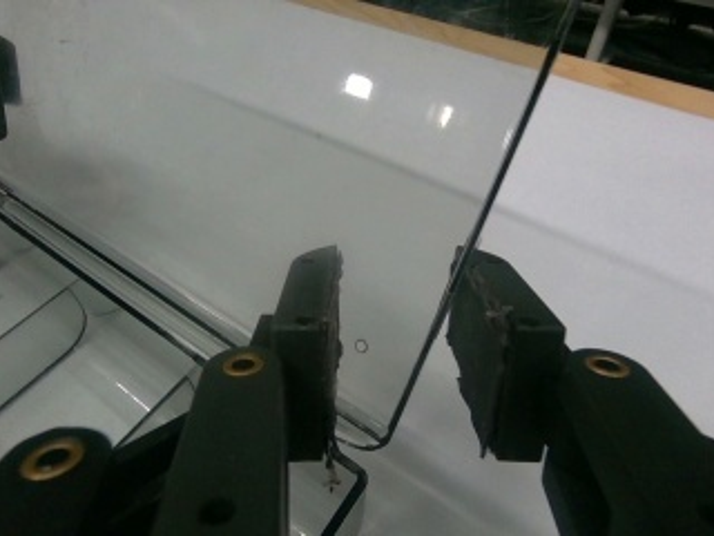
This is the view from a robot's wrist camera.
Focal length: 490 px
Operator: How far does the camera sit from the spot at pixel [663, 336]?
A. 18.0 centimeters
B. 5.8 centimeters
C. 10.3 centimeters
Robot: A.
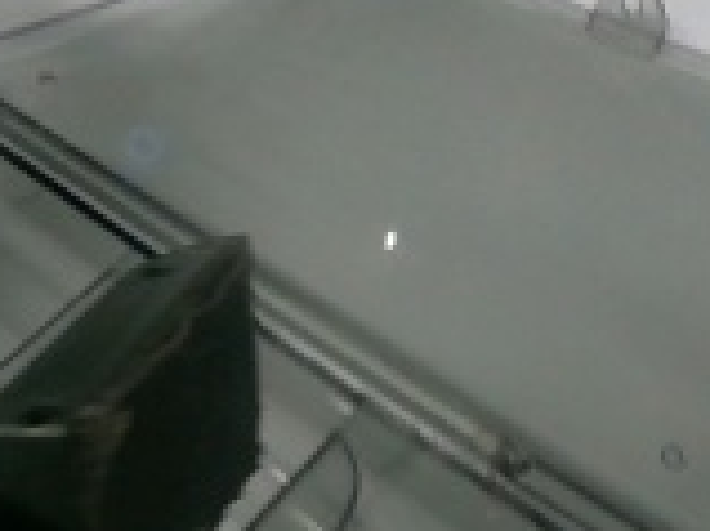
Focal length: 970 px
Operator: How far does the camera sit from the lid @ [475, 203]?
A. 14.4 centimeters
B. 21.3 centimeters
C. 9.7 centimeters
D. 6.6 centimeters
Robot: B.
